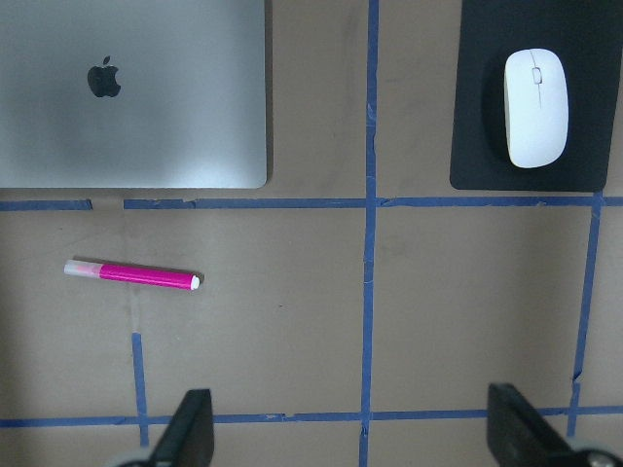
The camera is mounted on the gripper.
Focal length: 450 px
Prompt: With respect to the gripper, is the mouse located on the left or on the right?
Response: right

Prompt: How far must the jaws travel forward to reach the level of the mouse?
Response: about 28.9 cm

Prompt: In the tool frame, what's the up-or-down component of the offset to the mouse from the tool axis?
Response: 17.0 cm up

